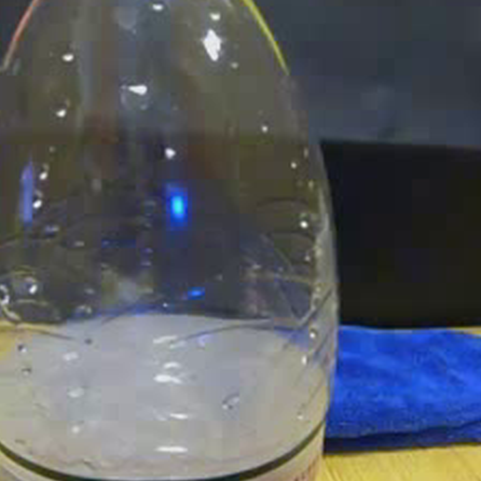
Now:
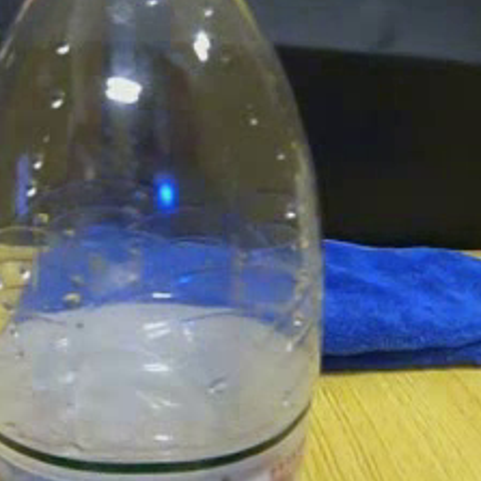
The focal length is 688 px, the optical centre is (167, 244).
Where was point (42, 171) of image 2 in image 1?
moved
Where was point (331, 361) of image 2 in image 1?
[336, 435]
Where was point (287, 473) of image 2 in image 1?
moved
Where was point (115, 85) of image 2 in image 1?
moved
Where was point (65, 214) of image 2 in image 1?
moved
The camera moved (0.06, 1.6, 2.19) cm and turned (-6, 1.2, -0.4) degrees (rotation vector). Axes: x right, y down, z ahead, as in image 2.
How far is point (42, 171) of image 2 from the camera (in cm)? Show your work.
Same point in image 1: it moved, so can't triangulate
Depth: about 9.1 cm
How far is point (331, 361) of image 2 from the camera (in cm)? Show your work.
Same point in image 1: (336, 435)
Lens distortion: too large to triangulate
Depth: about 33.1 cm
